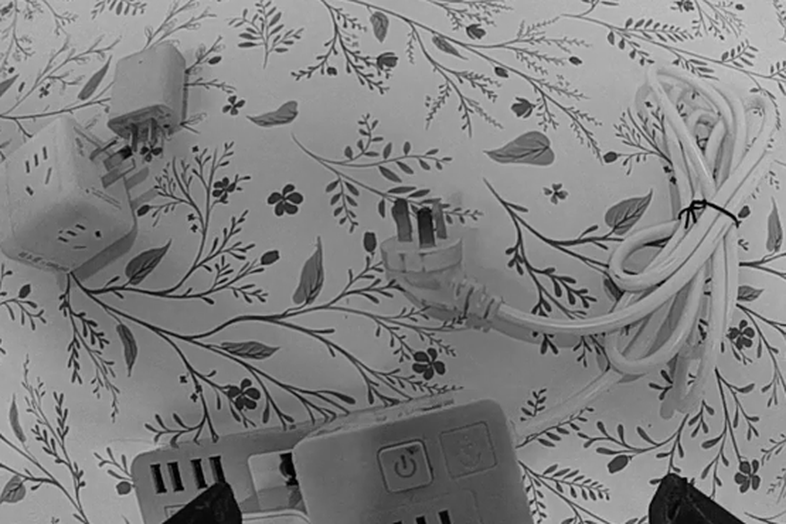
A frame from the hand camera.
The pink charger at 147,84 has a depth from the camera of 214 millimeters.
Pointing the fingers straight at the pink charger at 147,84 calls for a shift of 156 millimeters left and 85 millimeters up.
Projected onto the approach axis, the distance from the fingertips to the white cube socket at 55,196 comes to 104 millimeters.
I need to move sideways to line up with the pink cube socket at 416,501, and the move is 7 millimeters left.
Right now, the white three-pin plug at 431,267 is 112 millimeters from the gripper tips.
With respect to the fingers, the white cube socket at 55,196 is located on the left.
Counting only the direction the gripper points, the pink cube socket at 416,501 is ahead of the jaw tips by 17 millimeters.
